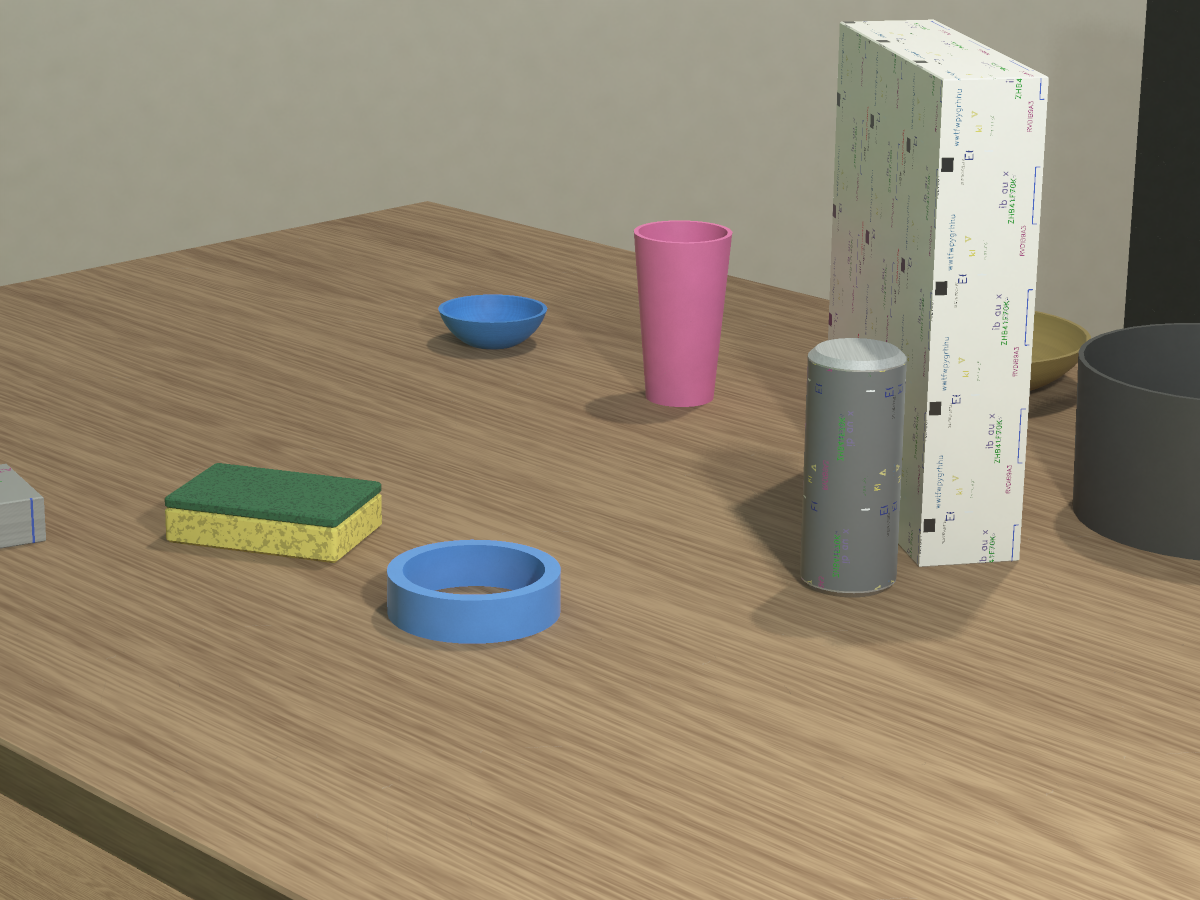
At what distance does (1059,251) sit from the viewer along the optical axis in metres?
4.842

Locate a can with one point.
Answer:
(852, 466)

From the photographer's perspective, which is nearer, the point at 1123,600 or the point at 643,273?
the point at 1123,600

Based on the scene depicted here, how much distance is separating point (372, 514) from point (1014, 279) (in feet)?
1.275

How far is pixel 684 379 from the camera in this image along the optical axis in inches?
71.63

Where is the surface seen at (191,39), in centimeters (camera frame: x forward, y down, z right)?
(437.0, -65.4, -65.1)

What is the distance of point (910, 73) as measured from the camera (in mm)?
1507

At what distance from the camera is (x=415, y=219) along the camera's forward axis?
2338 mm

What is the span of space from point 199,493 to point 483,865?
449mm

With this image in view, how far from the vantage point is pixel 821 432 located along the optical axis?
1.469 metres

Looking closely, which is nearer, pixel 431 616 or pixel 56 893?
pixel 431 616

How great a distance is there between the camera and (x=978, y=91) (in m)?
1.460

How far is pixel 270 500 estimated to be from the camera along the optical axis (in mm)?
1554

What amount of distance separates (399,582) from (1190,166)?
1.681 meters

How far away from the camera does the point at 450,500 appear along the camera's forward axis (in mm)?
1640

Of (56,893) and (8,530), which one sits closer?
(8,530)

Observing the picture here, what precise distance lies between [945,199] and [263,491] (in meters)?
0.421

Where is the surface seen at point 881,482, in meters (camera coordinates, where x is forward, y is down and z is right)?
(1.473, 0.017, 0.151)
